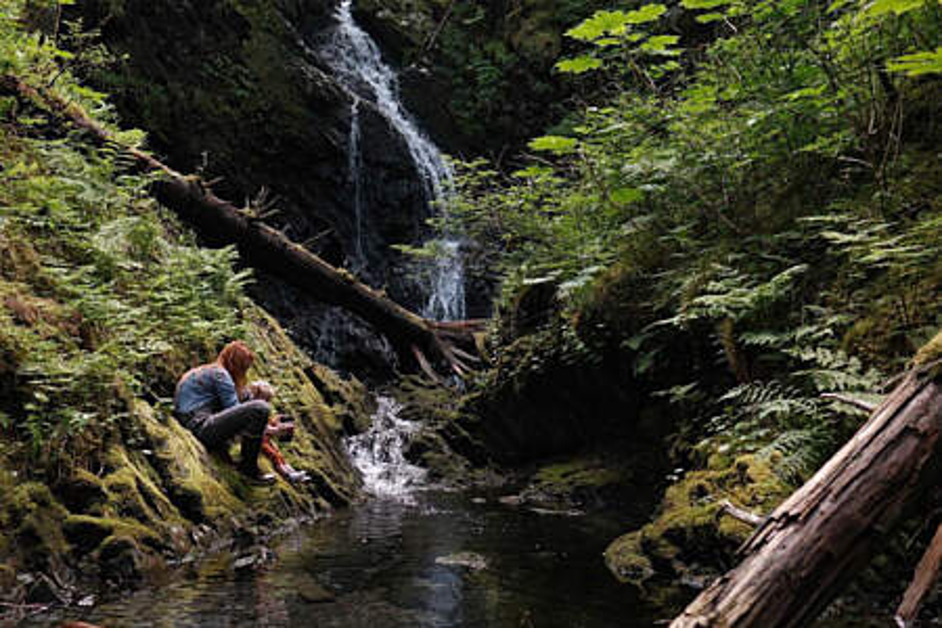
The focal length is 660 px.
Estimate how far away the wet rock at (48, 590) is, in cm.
367.0
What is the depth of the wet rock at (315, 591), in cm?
429.7
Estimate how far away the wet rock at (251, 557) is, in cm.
495.3
